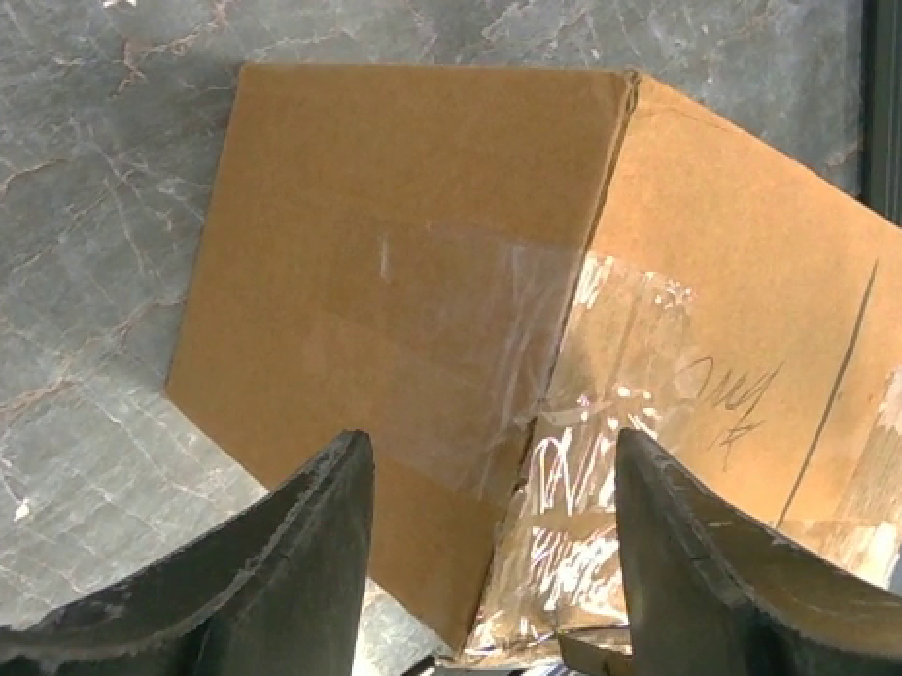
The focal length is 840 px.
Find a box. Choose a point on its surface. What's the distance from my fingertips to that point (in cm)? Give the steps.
Where the fingertips would meet: pixel (490, 442), depth ~ 14.9 cm
Box: pixel (525, 267), depth ~ 15.3 cm
Ahead = object depth - fingertip depth = 15.3 - 14.9 = 0.4 cm
Right of the fingertips ~ 0.6 cm
Down from the fingertips ~ -3.1 cm
Total distance = sqrt(ahead**2 + right**2 + down**2) = sqrt(0.4**2 + 0.6**2 + (-3.1)**2) = 3.2 cm
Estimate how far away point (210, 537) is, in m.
0.093
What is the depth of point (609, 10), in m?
0.349
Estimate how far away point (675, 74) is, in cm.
38.6
